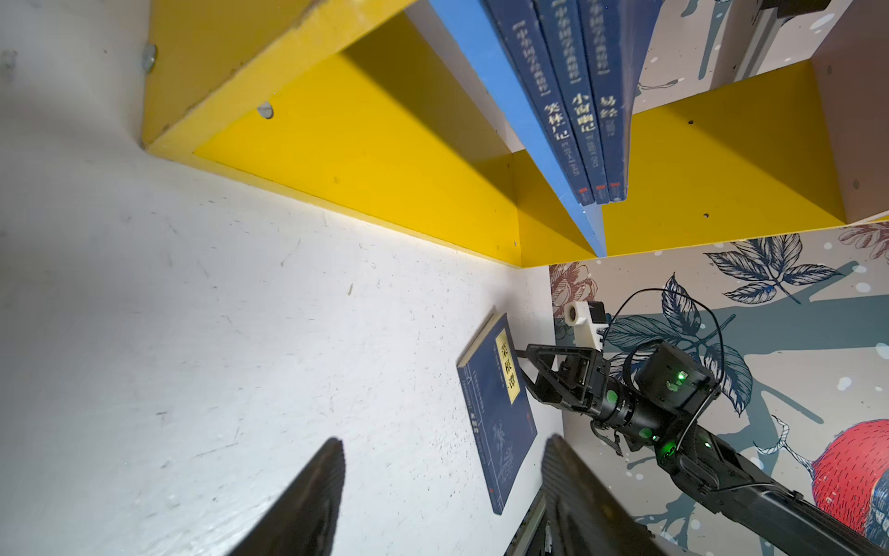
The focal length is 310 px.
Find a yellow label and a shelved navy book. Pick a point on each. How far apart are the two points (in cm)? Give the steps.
Yellow label: at (504, 352), depth ≈ 43.3 cm
Shelved navy book: at (501, 420), depth ≈ 40.5 cm
Difference in the image plane ≈ 7.6 cm
Depth difference = 43.3 − 40.5 = 2.8 cm
Distance = √(difference in the image plane² + depth difference²) = √(7.6² + 2.8²) = 8.1 cm
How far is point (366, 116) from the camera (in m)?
0.23
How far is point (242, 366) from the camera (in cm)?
15.2
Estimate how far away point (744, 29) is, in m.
0.53
